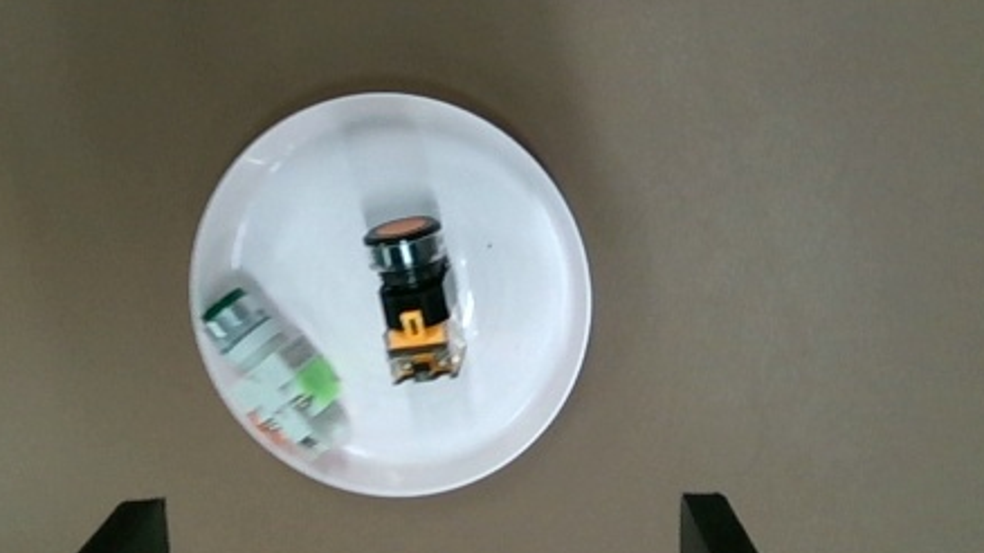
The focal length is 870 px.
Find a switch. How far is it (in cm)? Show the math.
Position in the image: (410, 293)
Edges: (400, 218), (432, 379)
Span in the image = √((432 − 400)² + (379 − 218)²) = 164 px
Actual span ≈ 7.1 cm
Distance from the camera = focal length × actual span ÷ span in the image = 870 × 7.1 ÷ 164 = 37.7 cm
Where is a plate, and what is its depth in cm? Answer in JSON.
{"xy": [522, 225], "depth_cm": 39.4}
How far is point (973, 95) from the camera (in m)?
0.367
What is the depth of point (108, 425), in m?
0.433
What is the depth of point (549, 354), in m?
0.395
